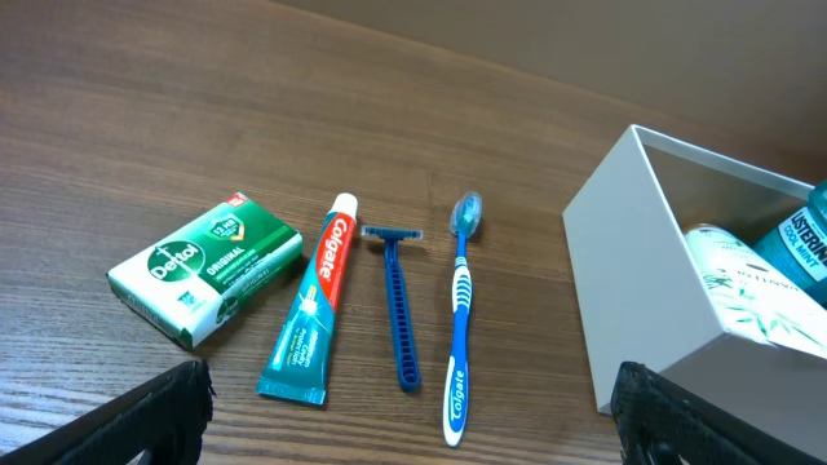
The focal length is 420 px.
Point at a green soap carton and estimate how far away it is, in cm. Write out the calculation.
Location: (185, 283)
Opposite edges: (143, 315), (268, 213)
Apparent size = sqrt((268 - 143)^2 + (315 - 213)^2) = 161 px
Actual size: about 8.6 cm
Distance from the camera = focal length * actual size / apparent size = 420 * 8.6 / 161 = 22.4 cm
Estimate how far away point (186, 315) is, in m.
0.20
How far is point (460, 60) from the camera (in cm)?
56.9
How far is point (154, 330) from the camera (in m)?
0.22
